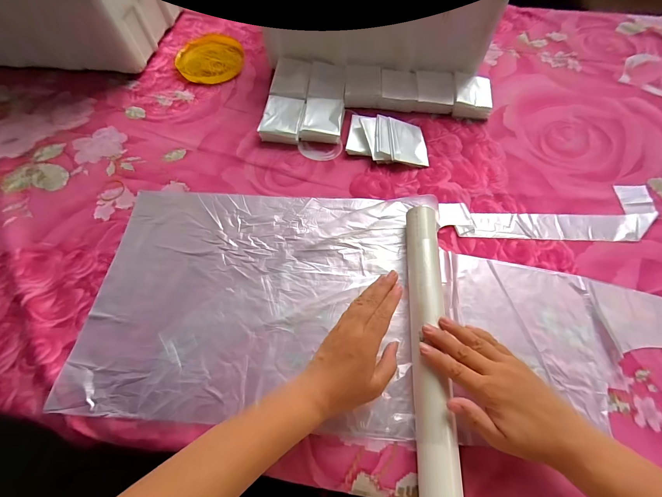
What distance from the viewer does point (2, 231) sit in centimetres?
43.4

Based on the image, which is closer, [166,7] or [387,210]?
[387,210]

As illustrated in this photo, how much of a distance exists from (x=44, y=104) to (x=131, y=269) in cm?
38.9

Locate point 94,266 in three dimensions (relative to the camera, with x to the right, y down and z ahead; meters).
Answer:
(-0.323, 0.024, 0.419)

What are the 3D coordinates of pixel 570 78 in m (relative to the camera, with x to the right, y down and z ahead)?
(0.441, -0.314, 0.567)

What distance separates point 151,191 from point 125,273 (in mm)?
136

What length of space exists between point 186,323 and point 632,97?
0.810 metres

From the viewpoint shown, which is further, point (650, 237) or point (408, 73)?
point (408, 73)

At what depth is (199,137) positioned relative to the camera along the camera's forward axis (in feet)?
1.700

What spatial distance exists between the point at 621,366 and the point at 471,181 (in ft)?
0.954

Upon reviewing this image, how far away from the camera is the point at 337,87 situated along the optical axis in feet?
1.769

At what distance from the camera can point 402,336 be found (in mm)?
379

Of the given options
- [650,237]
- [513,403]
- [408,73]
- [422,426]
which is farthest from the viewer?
[408,73]

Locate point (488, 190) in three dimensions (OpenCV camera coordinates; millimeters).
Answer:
(238, -88, 466)

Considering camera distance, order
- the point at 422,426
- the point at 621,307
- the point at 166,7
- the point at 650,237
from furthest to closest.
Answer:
the point at 166,7, the point at 650,237, the point at 621,307, the point at 422,426

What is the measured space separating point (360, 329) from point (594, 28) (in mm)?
811

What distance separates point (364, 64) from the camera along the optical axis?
1.826 ft

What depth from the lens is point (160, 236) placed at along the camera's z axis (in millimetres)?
430

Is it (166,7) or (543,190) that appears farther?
(166,7)

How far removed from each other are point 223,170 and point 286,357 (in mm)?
307

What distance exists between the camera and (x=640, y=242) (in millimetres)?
420

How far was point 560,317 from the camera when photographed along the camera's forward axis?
14.78 inches

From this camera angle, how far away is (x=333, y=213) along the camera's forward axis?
0.452 m
